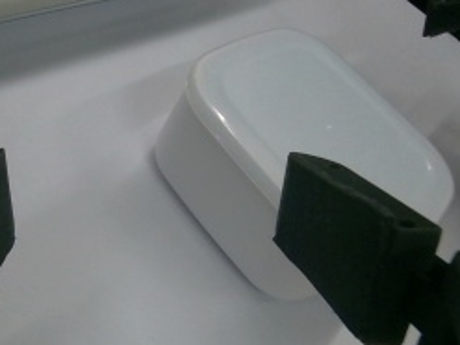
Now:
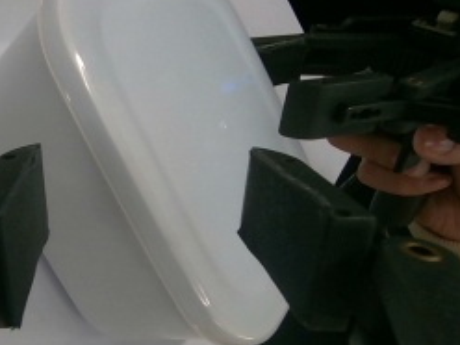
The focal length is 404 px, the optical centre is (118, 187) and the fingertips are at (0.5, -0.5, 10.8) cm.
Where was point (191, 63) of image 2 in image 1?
[297, 91]
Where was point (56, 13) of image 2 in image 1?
[196, 85]
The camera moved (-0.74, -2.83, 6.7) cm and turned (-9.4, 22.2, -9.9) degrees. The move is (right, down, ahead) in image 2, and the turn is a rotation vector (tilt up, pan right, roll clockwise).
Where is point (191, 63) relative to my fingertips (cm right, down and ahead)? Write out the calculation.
In image 1: (297, 91)
Lens distortion: small
Corrected for the turn = (297, 91) rotated by (9.4, -22.2, 9.9) degrees = (153, 48)
Shift in x = 153 - 191 = -38 px
Pixels from centre = 153 - 118 = 35 px
Depth = (focal length * move right - pixels from centre * move ahead) / shift = (404 * (-0.74) - 35 * 6.7) / (-38) = (-298.96 - 234.5) / (-38) = -533.46 / (-38) = 14.0 cm
Right of the camera = (x - centre x) * depth / focal length = (191 - 118) * 14.0 / 404 = 2.5 cm
Down from the camera = (y - centre y) * depth / focal length = (63 - 187) * 14.0 / 404 = -4.3 cm
Offset = (right, down, depth) - fingertips = (2.5, -4.3, 14.0) - (0.5, -0.5, 10.8) = (2.0, -3.8, 3.2) cm
Between the fingers? no
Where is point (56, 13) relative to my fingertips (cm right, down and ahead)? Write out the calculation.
In image 1: (196, 85)
Lens distortion: small
Corrected for the turn = (196, 85) rotated by (9.4, -22.2, 9.9) degrees = (61, 14)
Shift in x = 61 - 56 = 5 px, too small to triangulate
Depth ~ 10.0 cm
Right of the camera = (x - centre x) * depth / focal length = (56 - 118) * 10.0 / 404 = -1.5 cm
Down from the camera = (y - centre y) * depth / focal length = (13 - 187) * 10.0 / 404 = -4.3 cm
Offset = (right, down, depth) - fingertips = (-1.5, -4.3, 10.0) - (0.5, -0.5, 10.8) = (-2.0, -3.8, -0.8) cm
Between the fingers? no
